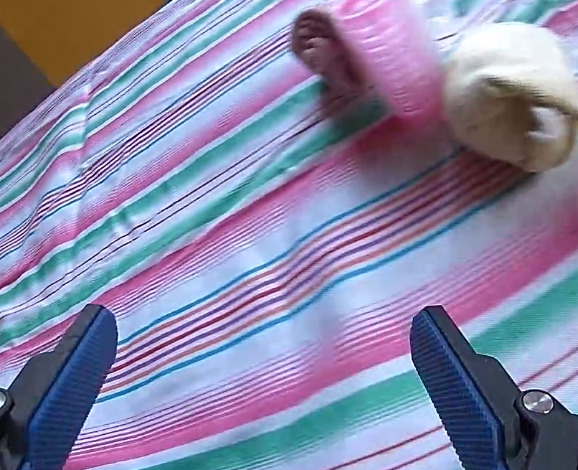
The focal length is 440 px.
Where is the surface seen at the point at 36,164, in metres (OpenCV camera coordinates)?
(-0.265, -0.069, 0.406)

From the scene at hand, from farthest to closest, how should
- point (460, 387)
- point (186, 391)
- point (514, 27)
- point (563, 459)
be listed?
point (186, 391)
point (514, 27)
point (460, 387)
point (563, 459)

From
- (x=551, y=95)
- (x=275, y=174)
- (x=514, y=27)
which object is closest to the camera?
(x=551, y=95)

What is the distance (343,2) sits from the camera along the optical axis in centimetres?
18.2

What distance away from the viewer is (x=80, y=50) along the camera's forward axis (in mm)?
916

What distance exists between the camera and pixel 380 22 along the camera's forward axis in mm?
168

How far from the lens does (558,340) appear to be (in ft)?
0.440

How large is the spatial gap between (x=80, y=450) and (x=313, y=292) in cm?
16.0

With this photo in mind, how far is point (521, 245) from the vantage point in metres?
0.157

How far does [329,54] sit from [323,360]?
14.0 centimetres

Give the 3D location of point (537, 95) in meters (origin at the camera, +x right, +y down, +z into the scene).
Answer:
(0.093, -0.048, 0.138)

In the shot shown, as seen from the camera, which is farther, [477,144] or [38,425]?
[477,144]

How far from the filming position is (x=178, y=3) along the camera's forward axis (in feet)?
1.366

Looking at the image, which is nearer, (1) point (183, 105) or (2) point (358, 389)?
(2) point (358, 389)

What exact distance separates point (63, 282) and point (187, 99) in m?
0.167

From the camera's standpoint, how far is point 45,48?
893 mm

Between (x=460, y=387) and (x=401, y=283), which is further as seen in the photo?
(x=401, y=283)

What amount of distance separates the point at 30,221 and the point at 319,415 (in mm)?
329

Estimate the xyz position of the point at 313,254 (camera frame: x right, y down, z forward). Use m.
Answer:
(0.011, 0.009, 0.203)

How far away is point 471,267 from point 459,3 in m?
0.171

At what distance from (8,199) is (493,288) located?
1.513 feet

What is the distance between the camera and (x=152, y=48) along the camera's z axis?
0.391 metres

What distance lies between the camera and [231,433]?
17.7cm
